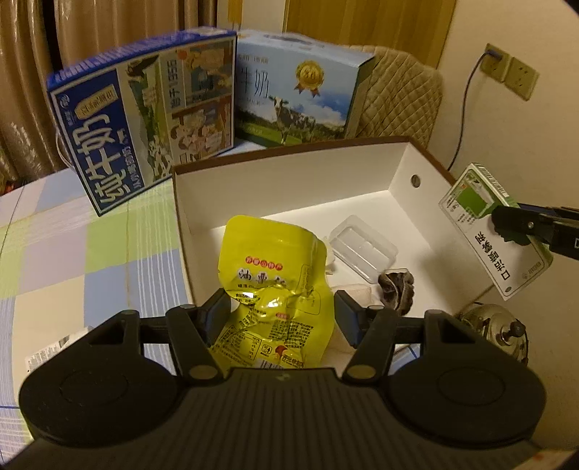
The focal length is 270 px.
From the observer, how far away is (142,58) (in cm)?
25.8

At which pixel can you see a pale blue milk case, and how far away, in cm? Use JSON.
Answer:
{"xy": [297, 94], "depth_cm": 40.1}

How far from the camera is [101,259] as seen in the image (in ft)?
1.047

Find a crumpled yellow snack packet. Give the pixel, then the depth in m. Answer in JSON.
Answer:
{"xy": [270, 285], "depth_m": 0.142}

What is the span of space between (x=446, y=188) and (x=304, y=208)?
217mm

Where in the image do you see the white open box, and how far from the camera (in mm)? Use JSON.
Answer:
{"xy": [397, 170], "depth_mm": 420}

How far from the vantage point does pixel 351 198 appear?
1.427 ft

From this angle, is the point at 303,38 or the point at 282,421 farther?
the point at 303,38

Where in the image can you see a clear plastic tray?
(363, 247)

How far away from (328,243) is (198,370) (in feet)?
1.059

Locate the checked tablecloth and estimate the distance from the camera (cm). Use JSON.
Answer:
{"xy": [90, 253], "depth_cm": 32.1}

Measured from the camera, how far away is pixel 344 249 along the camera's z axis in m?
0.370

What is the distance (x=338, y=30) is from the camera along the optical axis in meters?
0.465

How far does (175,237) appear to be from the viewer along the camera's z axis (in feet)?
1.174

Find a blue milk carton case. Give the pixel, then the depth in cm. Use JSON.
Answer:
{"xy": [145, 115], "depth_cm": 32.1}

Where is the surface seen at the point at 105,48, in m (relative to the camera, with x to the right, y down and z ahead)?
(-0.831, -0.854, 0.839)

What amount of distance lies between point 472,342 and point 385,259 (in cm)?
31.4

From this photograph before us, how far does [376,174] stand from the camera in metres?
0.412

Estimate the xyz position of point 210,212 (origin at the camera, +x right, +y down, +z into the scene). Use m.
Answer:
(-0.095, -0.023, 0.347)

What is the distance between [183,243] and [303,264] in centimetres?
12.2

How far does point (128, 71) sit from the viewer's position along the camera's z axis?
25.7 centimetres

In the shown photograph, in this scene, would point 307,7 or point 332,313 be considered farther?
point 307,7

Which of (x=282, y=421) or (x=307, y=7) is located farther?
(x=307, y=7)
